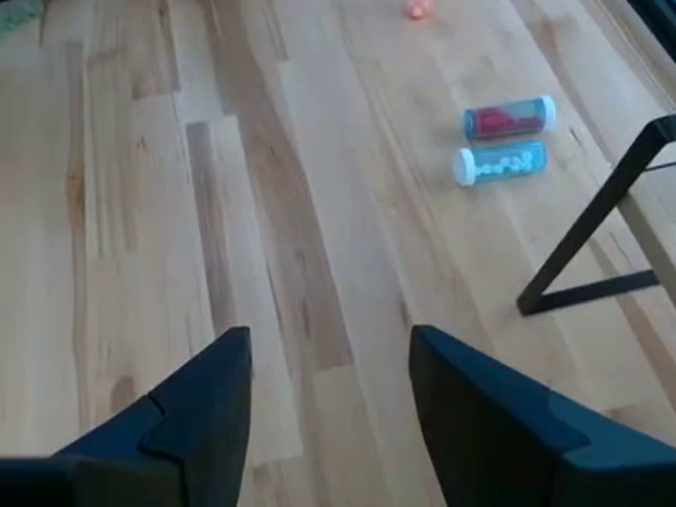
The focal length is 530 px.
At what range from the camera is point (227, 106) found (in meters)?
0.446

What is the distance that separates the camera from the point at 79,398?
33.3cm

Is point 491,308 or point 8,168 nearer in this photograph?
point 491,308

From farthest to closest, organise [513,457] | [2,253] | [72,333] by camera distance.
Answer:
[2,253]
[72,333]
[513,457]

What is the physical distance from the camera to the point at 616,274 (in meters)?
0.377

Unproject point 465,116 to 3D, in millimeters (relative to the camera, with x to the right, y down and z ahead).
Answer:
(99, -107, 426)

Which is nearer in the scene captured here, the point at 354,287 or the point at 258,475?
the point at 258,475

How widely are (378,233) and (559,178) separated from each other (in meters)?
0.144

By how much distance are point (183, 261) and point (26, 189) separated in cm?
15.4

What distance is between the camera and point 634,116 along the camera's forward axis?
43.8 cm

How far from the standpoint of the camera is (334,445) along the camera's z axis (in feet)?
1.061

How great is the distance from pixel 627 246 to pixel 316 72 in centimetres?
27.9

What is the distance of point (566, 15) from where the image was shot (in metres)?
0.490

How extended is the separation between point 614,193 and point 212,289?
251 mm

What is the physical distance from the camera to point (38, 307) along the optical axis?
0.361 metres

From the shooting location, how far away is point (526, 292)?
1.133ft

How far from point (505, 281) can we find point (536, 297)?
0.121 feet

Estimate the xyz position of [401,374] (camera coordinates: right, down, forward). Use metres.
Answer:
(0.040, 0.077, 0.344)

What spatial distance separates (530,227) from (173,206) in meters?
0.266

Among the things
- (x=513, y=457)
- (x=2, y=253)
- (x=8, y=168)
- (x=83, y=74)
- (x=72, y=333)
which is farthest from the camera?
(x=83, y=74)

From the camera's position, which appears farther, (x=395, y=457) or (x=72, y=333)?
(x=72, y=333)

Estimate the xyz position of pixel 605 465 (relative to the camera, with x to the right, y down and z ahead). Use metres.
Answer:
(0.027, 0.021, 0.055)

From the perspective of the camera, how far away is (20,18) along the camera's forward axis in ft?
1.643
